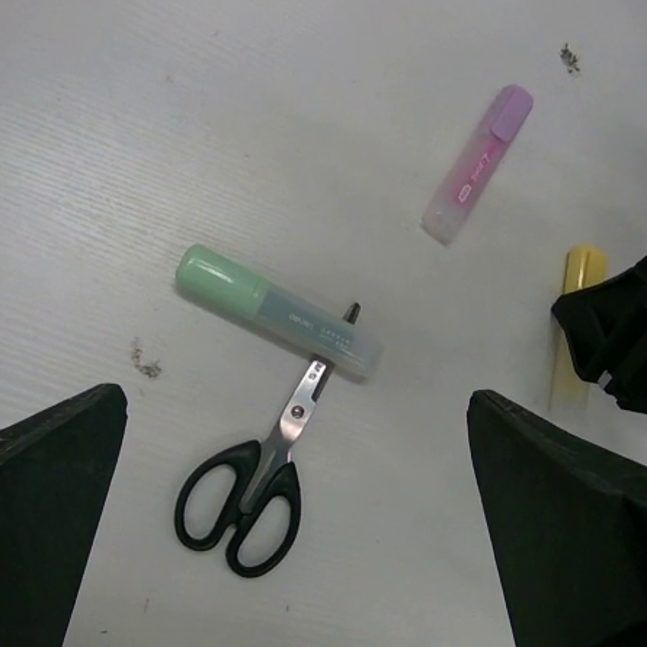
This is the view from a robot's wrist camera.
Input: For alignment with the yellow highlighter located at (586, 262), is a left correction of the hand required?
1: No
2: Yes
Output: 1
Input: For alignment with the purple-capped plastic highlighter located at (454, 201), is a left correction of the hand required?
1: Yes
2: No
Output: 2
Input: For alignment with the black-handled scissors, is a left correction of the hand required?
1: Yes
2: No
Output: 1
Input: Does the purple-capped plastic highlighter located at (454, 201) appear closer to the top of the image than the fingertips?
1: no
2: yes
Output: 2
